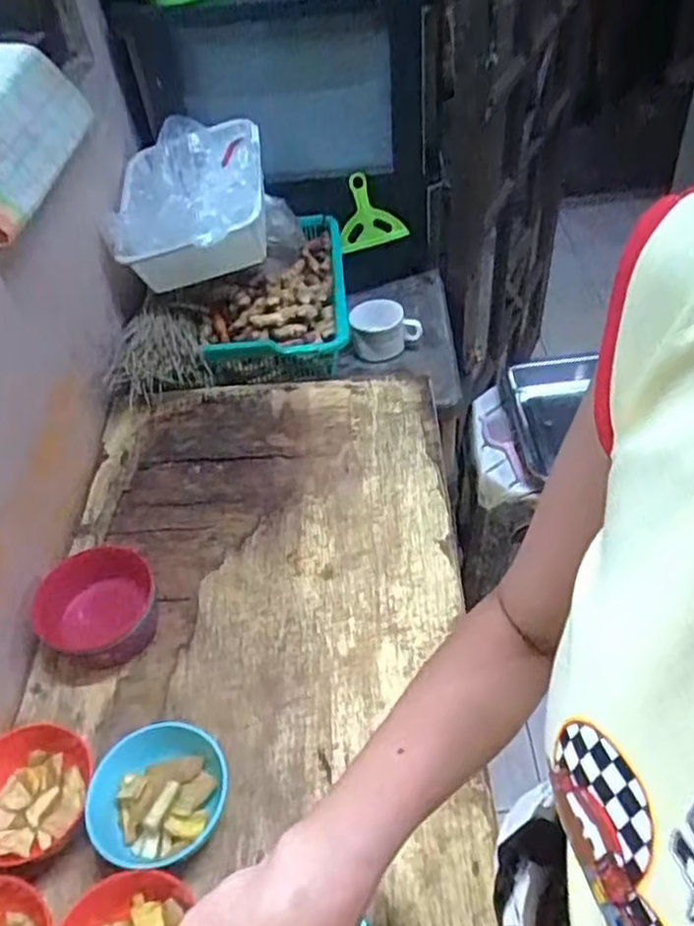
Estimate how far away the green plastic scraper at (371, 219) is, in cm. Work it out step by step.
Edges: (359, 171), (359, 252)
Actual size ~ 14.7 cm
Size in pixels = 252 - 171 = 81 px
Focal length ~ 720 px
Distance = focal length * actual size / size in pixels = 720 * 14.7 / 81 = 130.7 cm
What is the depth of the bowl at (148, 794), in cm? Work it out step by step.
Edges: (156, 722), (156, 868)
Actual size ~ 12.3 cm
Size in pixels = 868 - 722 = 146 px
Distance = focal length * actual size / size in pixels = 720 * 12.3 / 146 = 60.7 cm
